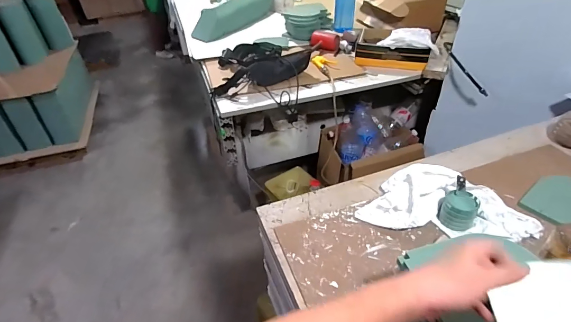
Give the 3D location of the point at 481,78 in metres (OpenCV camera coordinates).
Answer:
(0.847, -0.358, 1.415)

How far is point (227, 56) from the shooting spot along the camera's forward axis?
1509 mm

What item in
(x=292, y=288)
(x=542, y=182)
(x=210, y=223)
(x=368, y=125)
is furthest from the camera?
(x=210, y=223)

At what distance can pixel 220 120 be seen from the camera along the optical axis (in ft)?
4.017

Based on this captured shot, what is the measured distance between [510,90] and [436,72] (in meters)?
0.322

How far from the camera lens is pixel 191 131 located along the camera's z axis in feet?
9.309

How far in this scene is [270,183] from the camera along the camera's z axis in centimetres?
176.1

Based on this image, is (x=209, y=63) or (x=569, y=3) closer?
(x=569, y=3)

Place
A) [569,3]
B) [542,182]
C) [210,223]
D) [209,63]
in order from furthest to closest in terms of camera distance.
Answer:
[210,223] → [209,63] → [569,3] → [542,182]

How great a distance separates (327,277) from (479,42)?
4.195 ft

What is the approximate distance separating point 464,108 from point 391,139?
0.366 m

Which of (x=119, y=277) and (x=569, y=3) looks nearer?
(x=569, y=3)

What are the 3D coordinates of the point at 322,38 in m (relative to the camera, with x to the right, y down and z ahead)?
(0.177, -0.589, 1.576)

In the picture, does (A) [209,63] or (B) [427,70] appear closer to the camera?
(B) [427,70]

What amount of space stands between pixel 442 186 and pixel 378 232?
7.27 inches

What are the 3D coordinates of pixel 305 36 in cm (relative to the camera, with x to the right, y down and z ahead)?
(10.1, -61.5, 162.4)

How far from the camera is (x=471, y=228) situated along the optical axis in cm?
70.4

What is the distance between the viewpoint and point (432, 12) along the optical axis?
1.767 meters

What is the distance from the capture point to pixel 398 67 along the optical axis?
4.772ft

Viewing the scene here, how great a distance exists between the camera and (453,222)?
69.9 cm

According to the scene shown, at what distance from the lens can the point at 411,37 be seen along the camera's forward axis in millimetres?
1402

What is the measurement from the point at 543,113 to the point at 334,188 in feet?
3.556

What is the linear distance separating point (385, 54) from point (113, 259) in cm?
165.8
